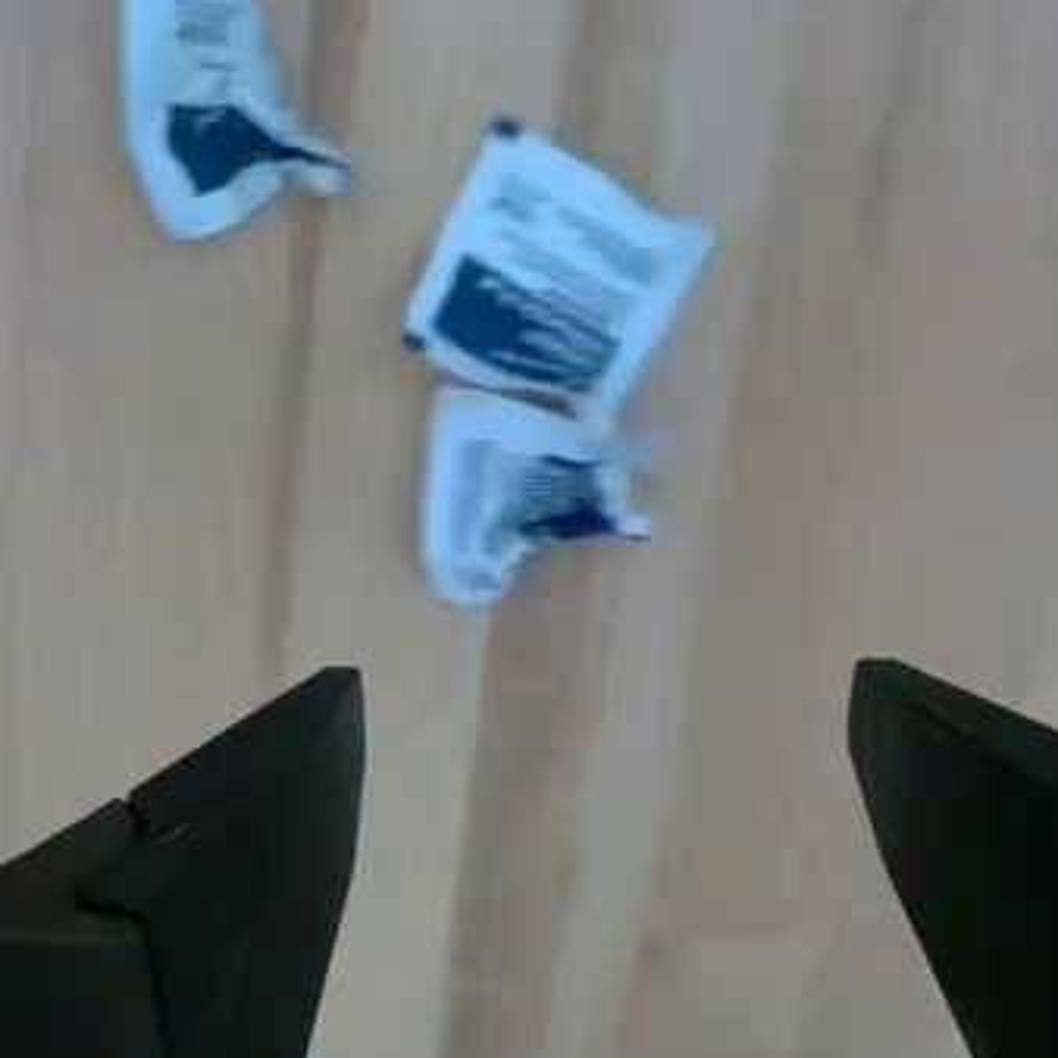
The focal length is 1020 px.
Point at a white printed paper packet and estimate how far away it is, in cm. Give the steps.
Pixel: (524, 467)
Endpoints: (421, 496), (633, 496)
Apparent size = 633 - 421 = 212 px
Actual size ≈ 4.3 cm
Depth = focal length × actual size / apparent size = 1020 × 4.3 / 212 = 20.7 cm
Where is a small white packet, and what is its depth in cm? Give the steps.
Pixel: (220, 145)
Endpoints: (123, 117), (271, 56)
Apparent size = √((271 - 123)² + (117 - 56)²) = 160 px
Actual size ≈ 2.7 cm
Depth = focal length × actual size / apparent size = 1020 × 2.7 / 160 = 17.2 cm
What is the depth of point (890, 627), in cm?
23.0
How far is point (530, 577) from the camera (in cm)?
20.8
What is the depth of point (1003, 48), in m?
0.207
